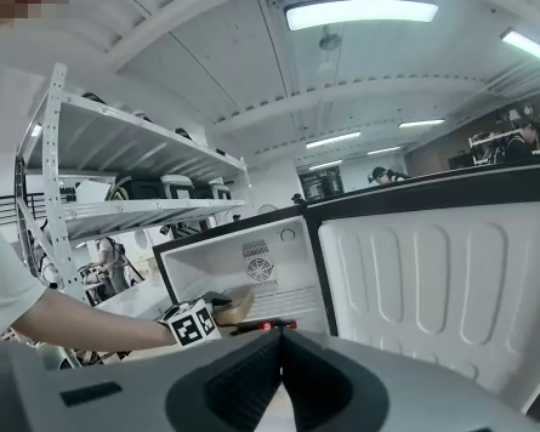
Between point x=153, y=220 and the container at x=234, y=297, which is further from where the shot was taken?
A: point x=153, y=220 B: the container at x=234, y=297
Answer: A
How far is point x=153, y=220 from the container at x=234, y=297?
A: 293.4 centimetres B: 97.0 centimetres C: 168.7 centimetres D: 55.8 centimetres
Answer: B
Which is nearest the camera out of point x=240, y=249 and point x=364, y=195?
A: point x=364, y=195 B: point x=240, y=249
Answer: A
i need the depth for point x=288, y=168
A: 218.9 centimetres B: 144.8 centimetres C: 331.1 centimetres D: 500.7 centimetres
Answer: D
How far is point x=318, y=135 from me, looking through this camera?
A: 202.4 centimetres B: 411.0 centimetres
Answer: B
